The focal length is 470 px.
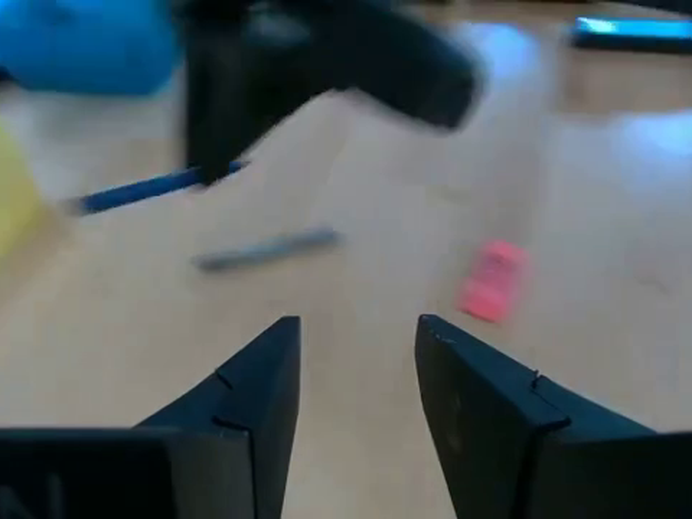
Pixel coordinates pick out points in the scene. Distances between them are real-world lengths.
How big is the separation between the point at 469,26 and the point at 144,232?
0.378m

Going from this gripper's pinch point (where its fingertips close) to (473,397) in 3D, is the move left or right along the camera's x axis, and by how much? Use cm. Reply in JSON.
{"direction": "right", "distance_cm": 1.7}

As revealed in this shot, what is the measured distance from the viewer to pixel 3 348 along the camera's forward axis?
255 millimetres

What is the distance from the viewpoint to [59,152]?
381 millimetres

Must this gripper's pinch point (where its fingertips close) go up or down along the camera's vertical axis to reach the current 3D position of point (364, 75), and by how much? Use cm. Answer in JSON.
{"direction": "up", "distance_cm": 8.0}

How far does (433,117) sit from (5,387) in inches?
10.12

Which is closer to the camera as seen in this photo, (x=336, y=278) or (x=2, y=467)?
(x=2, y=467)

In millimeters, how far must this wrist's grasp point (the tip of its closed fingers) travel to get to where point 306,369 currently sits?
135

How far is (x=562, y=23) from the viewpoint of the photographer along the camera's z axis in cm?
46.9

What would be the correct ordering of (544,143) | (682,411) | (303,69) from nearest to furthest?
(303,69) → (682,411) → (544,143)

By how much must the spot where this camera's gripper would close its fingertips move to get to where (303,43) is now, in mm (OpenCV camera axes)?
(-18, -99, 61)

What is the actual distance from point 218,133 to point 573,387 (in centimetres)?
20.2

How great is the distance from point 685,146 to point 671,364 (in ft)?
0.600

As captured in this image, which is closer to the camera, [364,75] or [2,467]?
[2,467]

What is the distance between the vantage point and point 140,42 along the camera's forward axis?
39.4 centimetres

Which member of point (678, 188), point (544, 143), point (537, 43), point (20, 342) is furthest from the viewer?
point (537, 43)

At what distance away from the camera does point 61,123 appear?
41.3cm

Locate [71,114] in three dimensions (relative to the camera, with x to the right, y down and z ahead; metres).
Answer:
(-0.259, -0.137, 0.422)

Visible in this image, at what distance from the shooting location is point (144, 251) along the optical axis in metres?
0.298

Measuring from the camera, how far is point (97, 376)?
240 mm

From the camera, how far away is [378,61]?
0.493 ft

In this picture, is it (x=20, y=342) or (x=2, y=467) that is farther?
(x=20, y=342)

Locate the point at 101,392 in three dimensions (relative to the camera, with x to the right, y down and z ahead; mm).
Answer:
(-128, 70, 234)

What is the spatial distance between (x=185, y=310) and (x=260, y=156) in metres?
0.145

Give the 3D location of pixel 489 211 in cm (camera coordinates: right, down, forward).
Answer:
(9.1, -3.1, 30.6)

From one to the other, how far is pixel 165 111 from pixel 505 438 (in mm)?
423

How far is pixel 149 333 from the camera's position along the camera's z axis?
25.7 centimetres
